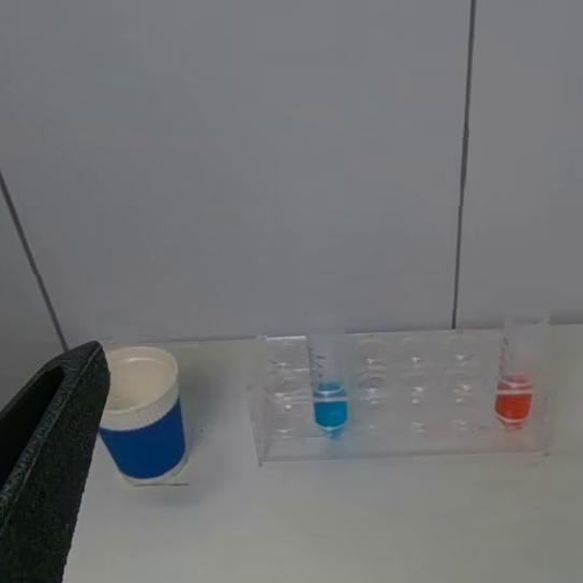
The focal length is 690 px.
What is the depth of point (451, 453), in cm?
57.2
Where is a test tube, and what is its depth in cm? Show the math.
Pixel: (323, 341)
Opposite edges: (324, 324), (332, 436)
Size in the image = √((332 - 324)² + (436 - 324)²) = 112 px
True size ≈ 9.2 cm
Depth = focal length · true size / size in the image = 690 · 9.2 / 112 = 56.7 cm
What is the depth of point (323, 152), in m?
0.589
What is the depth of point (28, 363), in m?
0.778
